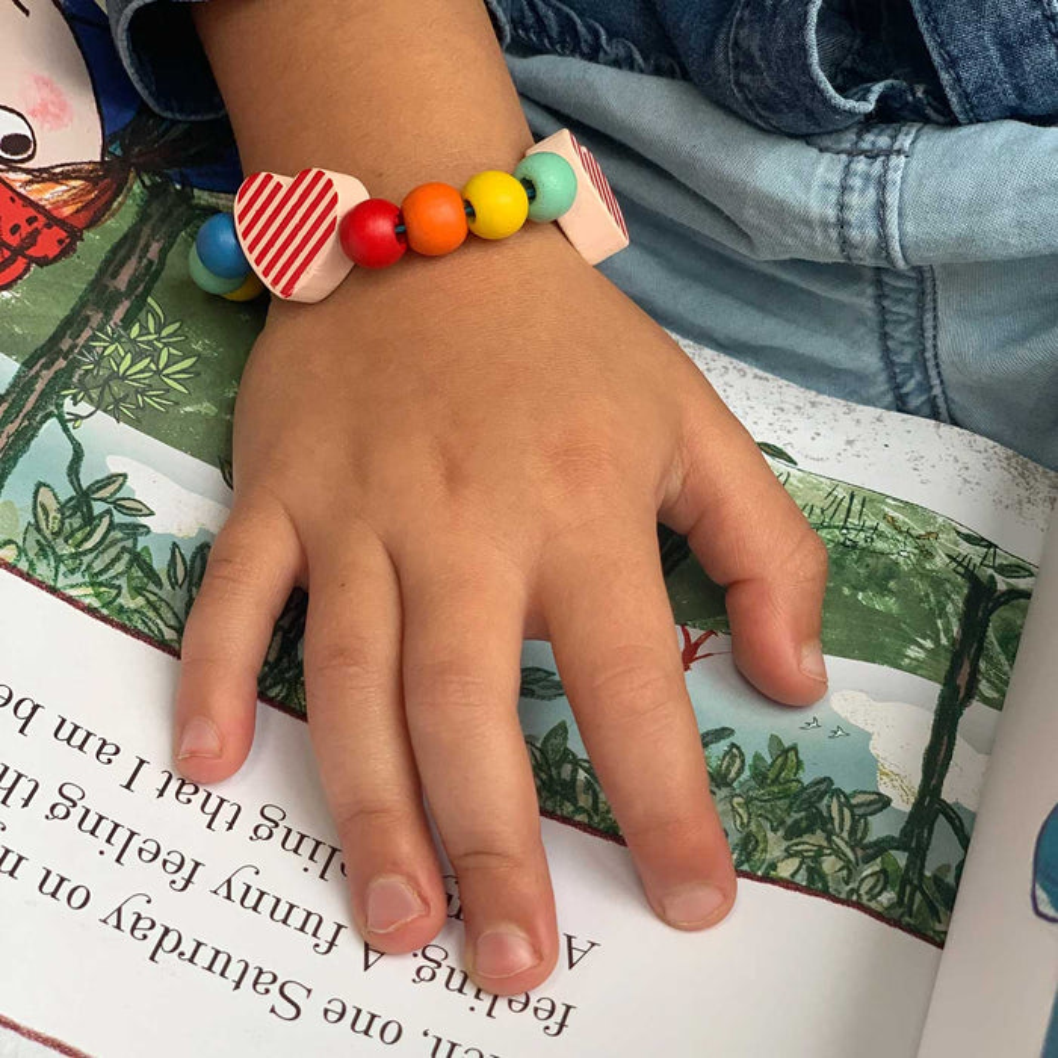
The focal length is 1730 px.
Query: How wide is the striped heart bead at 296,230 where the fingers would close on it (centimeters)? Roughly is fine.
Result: 2 cm
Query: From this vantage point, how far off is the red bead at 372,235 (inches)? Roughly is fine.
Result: It's roughly 11 in from the lens.
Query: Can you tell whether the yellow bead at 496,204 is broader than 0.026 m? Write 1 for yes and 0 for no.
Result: 0
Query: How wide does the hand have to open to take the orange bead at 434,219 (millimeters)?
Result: Around 11 mm across.
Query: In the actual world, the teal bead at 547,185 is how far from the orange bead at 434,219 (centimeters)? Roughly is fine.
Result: roughly 2 cm
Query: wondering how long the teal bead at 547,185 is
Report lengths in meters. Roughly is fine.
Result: Around 0.01 m, longest side.
